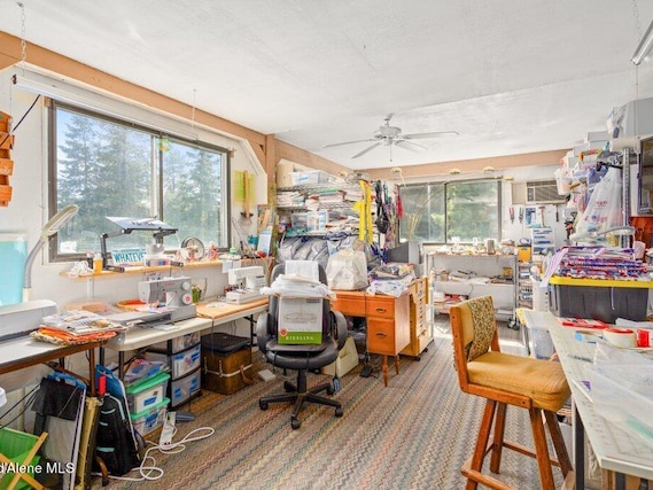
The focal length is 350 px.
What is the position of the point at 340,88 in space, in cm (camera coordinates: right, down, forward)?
(11, -125, 286)

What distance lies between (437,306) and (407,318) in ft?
7.20

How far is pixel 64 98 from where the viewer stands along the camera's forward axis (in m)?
2.02

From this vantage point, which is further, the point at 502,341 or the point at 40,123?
the point at 502,341

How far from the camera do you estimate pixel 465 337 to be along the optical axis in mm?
1670

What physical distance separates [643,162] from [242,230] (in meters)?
3.31

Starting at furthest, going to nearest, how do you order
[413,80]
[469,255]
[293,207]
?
[469,255], [293,207], [413,80]

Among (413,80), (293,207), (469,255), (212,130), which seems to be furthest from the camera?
(469,255)

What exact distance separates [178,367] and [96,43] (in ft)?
7.20

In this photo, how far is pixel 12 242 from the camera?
2076 millimetres

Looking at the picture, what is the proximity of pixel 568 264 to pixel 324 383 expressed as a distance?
1.91m

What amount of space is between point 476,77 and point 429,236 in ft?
12.6

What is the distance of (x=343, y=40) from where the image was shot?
2.15 m

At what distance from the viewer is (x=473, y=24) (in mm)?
2014

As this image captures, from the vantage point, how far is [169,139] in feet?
10.3

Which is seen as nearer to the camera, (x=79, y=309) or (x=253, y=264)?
(x=79, y=309)

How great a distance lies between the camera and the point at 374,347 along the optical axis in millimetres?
3035

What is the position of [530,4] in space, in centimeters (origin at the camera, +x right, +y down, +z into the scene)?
(104, -122, 183)

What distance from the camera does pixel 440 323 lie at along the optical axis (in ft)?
17.3

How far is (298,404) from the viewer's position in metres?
2.47

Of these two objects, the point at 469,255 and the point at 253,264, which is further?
the point at 469,255

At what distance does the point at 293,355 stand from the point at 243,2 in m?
2.06

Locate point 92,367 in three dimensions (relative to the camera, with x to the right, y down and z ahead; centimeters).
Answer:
(-120, 63, 179)
